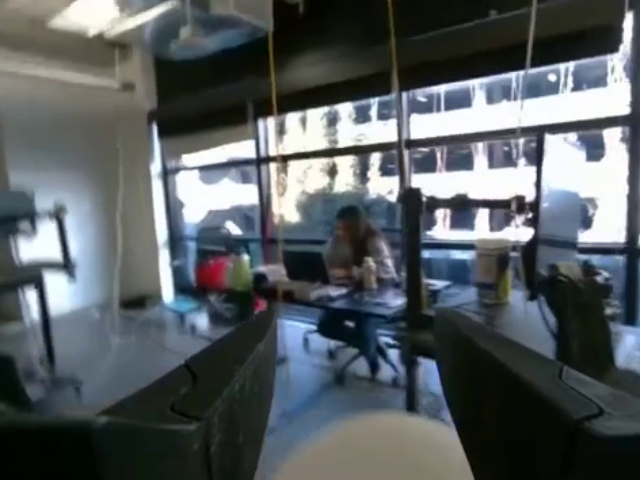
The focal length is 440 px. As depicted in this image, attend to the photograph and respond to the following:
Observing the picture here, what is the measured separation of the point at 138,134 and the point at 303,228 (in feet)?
6.750

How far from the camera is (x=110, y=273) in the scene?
4.452 metres

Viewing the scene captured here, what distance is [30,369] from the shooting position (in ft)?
8.735

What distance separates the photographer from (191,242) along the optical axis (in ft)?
15.495

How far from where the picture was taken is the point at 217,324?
4261mm

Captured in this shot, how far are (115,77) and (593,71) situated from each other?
3964 mm

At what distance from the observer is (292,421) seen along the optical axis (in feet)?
8.295

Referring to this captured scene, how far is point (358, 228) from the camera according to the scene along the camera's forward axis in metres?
2.785

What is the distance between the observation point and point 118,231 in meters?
4.467

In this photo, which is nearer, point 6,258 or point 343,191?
point 6,258

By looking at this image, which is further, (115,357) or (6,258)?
(115,357)

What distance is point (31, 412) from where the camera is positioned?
2451mm

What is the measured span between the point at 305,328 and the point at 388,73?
7.355 ft

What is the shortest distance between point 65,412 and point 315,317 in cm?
201.7

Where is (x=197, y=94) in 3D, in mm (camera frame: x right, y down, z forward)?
(-1181, -1399, 4197)

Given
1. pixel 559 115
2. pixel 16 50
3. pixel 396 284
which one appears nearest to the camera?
pixel 396 284

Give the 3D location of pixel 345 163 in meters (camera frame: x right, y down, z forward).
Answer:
(0.206, -0.636, 3.663)
